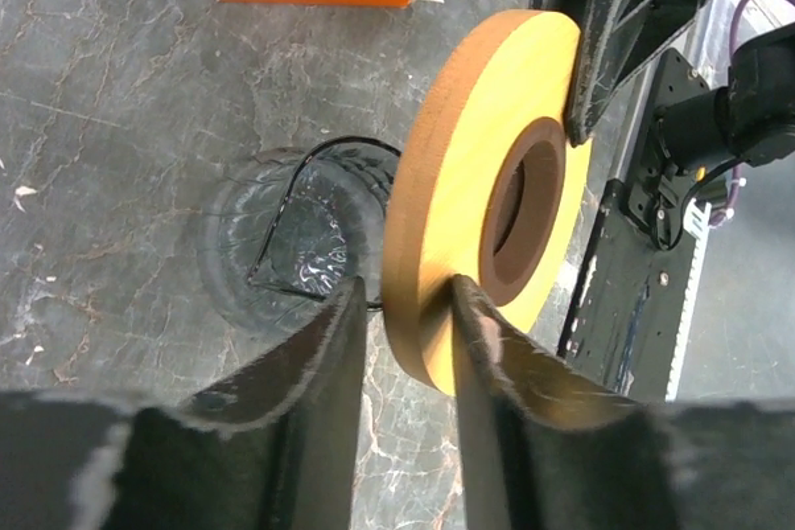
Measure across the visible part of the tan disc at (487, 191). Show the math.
Real size ≈ 10.2 cm
Endpoints: (434, 385), (537, 12)
Apparent size = √((537 − 434)² + (385 − 12)²) = 387 px
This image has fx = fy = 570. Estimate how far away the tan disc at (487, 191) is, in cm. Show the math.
Depth = focal length × real size / apparent size = 570 × 10.2 / 387 = 15.0 cm
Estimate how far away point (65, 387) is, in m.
0.255
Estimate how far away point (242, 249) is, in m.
0.308
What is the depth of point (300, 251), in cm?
32.1
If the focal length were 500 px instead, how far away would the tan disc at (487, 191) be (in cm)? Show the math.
Depth = focal length × real size / apparent size = 500 × 10.2 / 387 = 13.2 cm
